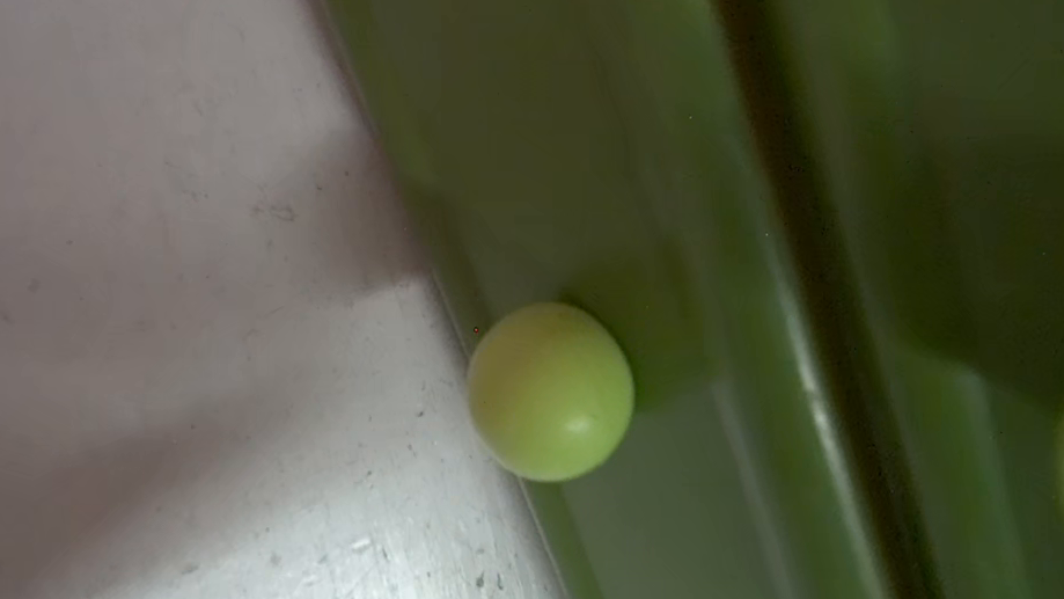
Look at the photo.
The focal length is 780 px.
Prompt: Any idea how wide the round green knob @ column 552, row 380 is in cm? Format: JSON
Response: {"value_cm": 2.3}

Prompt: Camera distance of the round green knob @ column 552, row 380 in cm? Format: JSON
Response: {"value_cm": 10.8}

